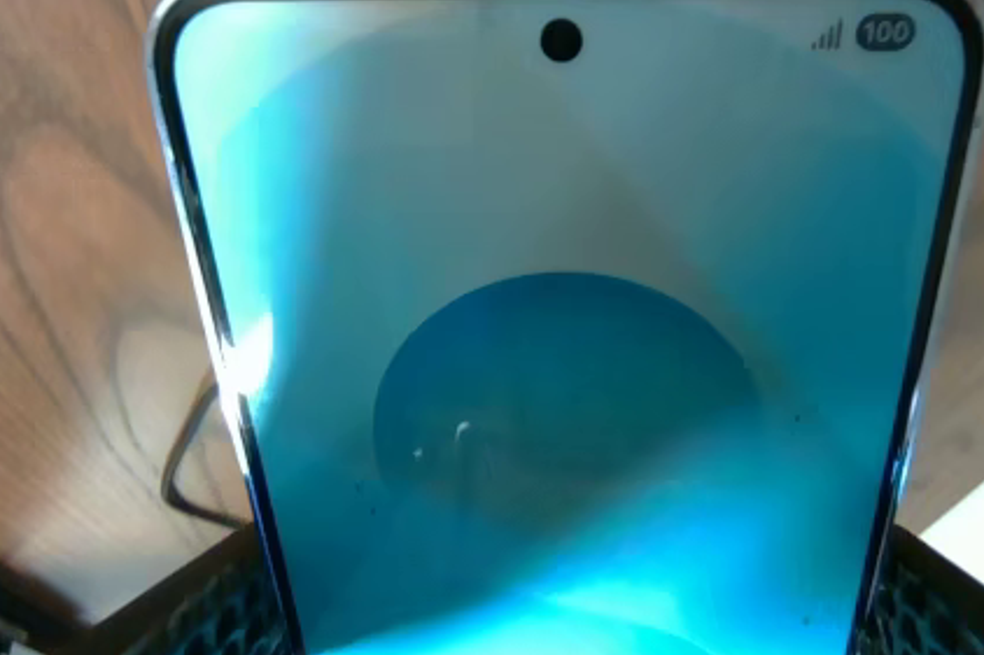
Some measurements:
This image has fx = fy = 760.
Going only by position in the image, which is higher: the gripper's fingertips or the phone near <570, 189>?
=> The phone near <570, 189>
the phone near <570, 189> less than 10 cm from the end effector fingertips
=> Yes
